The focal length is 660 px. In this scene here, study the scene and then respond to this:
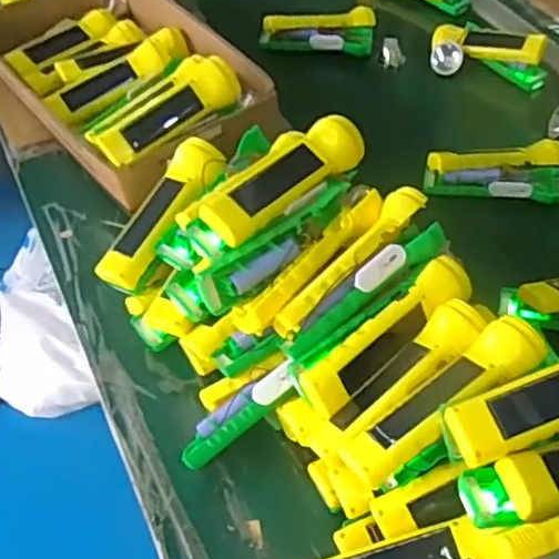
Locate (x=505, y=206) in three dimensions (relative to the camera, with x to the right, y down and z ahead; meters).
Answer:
(0.300, -0.092, 0.866)

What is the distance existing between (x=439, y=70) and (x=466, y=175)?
317 millimetres

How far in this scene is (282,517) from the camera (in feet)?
1.757

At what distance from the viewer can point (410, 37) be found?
1.198 m

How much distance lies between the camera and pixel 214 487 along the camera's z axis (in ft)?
1.847

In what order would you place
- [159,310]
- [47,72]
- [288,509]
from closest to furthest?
[288,509] < [159,310] < [47,72]

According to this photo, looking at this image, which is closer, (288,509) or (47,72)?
(288,509)

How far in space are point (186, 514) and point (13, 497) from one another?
108.9cm

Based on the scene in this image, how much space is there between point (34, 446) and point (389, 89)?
1.068m

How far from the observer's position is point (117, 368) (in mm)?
658

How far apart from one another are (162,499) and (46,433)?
1.063 m

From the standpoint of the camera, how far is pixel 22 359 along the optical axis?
154.9 centimetres

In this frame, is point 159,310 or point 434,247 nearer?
point 434,247

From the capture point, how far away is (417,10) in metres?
1.204

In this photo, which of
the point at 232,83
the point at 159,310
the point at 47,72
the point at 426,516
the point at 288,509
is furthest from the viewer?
the point at 47,72

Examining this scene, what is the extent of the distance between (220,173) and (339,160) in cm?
12.0

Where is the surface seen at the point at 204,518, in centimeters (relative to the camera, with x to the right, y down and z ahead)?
(-6.2, 20.2, 54.3)

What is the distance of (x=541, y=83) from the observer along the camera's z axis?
979 mm

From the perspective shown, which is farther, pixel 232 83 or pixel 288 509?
pixel 232 83

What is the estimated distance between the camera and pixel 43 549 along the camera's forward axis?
142.0cm

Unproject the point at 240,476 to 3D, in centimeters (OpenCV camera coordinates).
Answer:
(-3.3, 17.4, 56.7)

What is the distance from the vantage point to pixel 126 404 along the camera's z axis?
0.634 metres

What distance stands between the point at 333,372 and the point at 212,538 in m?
0.172
